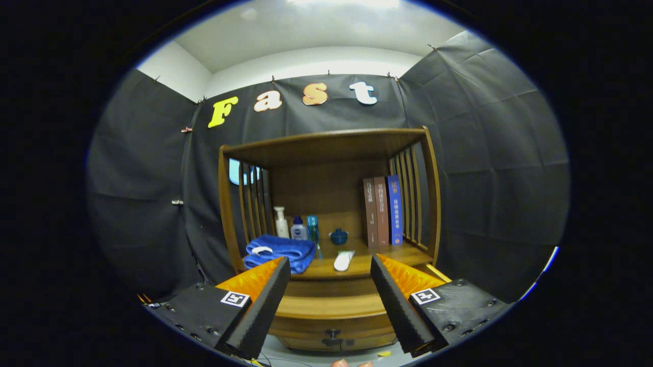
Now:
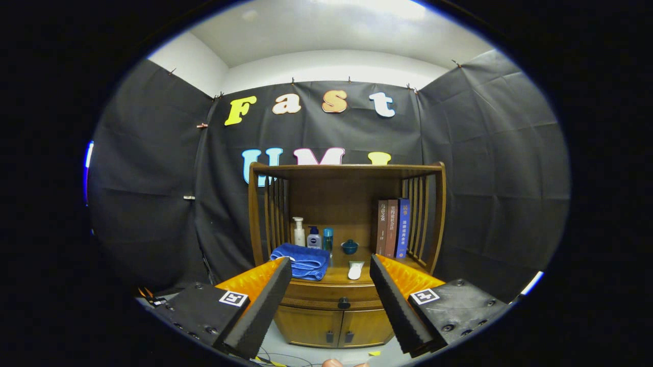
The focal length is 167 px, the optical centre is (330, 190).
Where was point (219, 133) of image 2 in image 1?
[203, 135]
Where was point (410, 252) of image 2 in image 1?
[407, 237]
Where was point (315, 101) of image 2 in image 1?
[296, 96]
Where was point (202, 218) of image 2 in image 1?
[192, 223]
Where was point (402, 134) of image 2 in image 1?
[387, 120]
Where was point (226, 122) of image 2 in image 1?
[210, 124]
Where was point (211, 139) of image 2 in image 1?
[196, 142]
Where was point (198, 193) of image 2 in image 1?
[186, 197]
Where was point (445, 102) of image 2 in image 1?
[426, 84]
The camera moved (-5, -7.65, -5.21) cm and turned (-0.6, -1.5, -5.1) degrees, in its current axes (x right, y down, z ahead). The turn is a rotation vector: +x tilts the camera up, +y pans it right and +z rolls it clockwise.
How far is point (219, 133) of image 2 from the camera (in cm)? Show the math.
In image 1: (203, 135)
Lens distortion: too large to triangulate
Estimated depth ≈ 112.3 cm
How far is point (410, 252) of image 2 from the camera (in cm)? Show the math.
In image 1: (407, 237)
Lens distortion: too large to triangulate
Estimated depth ≈ 56.2 cm
